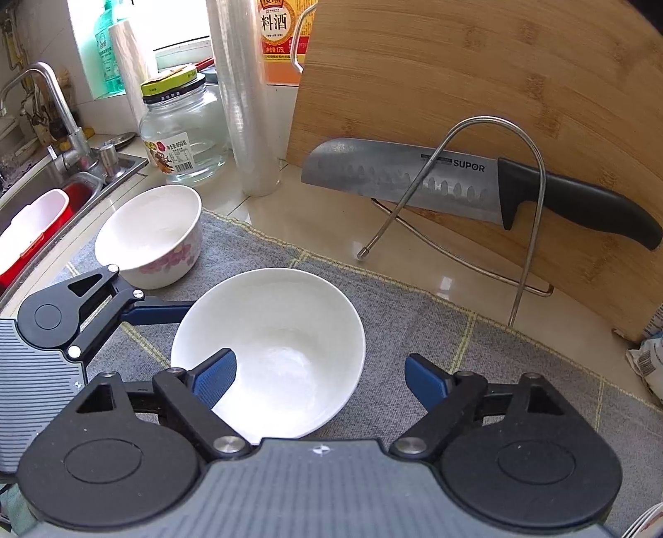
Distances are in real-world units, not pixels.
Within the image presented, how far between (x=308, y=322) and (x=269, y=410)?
6.3cm

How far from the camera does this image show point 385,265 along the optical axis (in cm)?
26.2

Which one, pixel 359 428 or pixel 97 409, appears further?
pixel 359 428

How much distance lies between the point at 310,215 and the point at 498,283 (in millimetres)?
195

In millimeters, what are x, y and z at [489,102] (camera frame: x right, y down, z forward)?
(114, -122, 158)

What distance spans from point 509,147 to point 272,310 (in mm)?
195

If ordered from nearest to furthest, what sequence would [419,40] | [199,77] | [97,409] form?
[97,409], [419,40], [199,77]

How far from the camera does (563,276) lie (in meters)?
0.17

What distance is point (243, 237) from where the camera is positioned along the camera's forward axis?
283 mm

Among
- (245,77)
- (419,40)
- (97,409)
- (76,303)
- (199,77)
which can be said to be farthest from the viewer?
(199,77)

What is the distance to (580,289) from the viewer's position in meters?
0.17

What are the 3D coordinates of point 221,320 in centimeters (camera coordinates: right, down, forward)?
(-6.5, 2.4, 19.6)

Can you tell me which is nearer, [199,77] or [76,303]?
[76,303]

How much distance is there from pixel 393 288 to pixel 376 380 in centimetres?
8.1

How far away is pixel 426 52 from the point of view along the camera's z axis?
16.5 centimetres

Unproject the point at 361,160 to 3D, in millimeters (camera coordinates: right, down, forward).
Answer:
(32, -97, 227)

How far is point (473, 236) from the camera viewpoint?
20.6 centimetres

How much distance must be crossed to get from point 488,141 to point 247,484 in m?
0.22

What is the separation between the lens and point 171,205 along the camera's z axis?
276 mm

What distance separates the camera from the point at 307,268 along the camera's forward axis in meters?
0.25

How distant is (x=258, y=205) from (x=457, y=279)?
218 mm

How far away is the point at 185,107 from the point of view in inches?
11.56

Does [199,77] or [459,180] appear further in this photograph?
[199,77]
